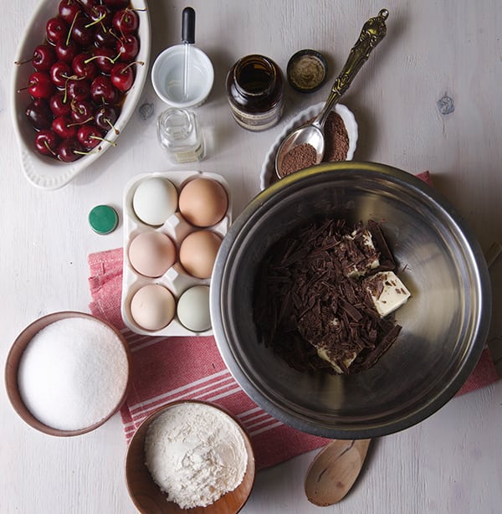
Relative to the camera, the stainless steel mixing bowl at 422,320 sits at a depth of 0.742 metres.
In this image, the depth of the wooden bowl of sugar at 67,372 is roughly 0.761 metres.
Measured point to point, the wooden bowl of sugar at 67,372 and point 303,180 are 0.303 metres apart.
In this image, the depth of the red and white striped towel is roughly 0.801 metres.
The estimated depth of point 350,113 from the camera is 0.795 metres.
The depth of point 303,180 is 0.679 metres.
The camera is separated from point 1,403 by 0.829 metres.
